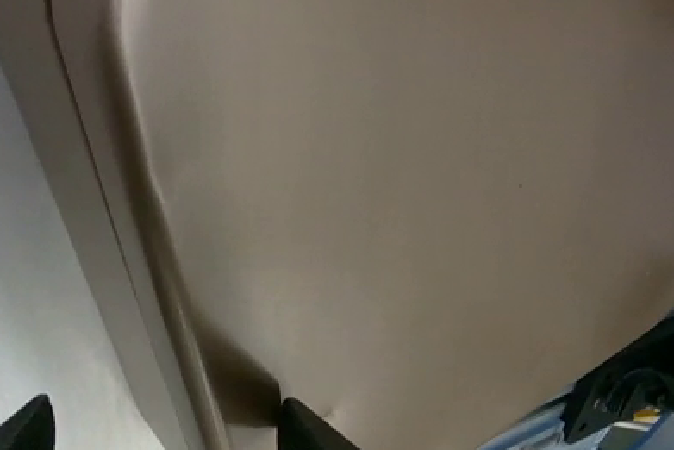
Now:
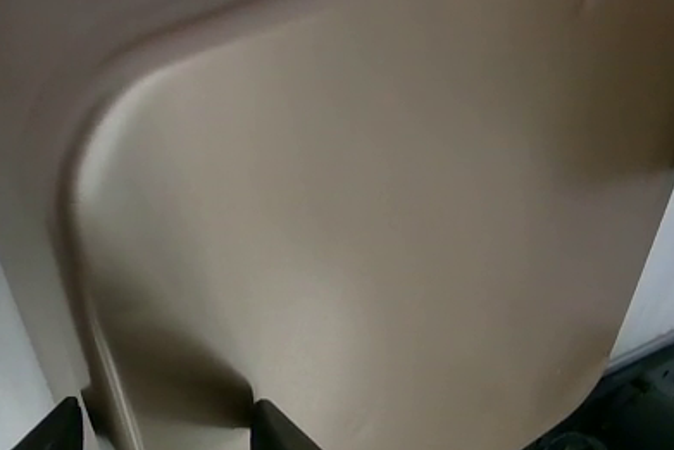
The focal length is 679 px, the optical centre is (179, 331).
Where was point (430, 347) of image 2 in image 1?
[537, 191]
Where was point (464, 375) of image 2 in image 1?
[568, 236]
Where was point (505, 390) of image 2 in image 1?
[607, 266]
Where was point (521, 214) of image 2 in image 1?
[650, 35]
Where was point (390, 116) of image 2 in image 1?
out of view
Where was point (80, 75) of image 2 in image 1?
out of view
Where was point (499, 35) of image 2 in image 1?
out of view
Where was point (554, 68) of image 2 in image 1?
out of view
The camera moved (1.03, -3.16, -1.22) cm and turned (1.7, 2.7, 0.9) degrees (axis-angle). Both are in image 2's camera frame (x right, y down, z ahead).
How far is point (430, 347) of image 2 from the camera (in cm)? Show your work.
Match in image 1: (537, 191)
Lens distortion: small
Corrected for the turn = (537, 191) rotated by (-1.7, -2.7, -0.9) degrees = (493, 210)
Parallax in y = 210 - 347 = -137 px
Pixels from centre = 210 - 331 = -121 px
Depth = (focal length * move down - pixels from centre * move ahead) / parallax = (679 * (-3.16) - (-121) * (-1.22)) / (-137) = (-2145.64 - 147.62) / (-137) = -2293.26 / (-137) = 16.7 cm
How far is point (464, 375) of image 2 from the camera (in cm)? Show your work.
Match in image 1: (568, 236)
Lens distortion: small
Corrected for the turn = (568, 236) rotated by (-1.7, -2.7, -0.9) degrees = (524, 253)
Parallax in y = 253 - 375 = -122 px
Pixels from centre = 253 - 331 = -78 px
Depth = (focal length * move down - pixels from centre * move ahead) / parallax = (679 * (-3.16) - (-78) * (-1.22)) / (-122) = (-2145.64 - 95.16) / (-122) = -2240.8 / (-122) = 18.4 cm
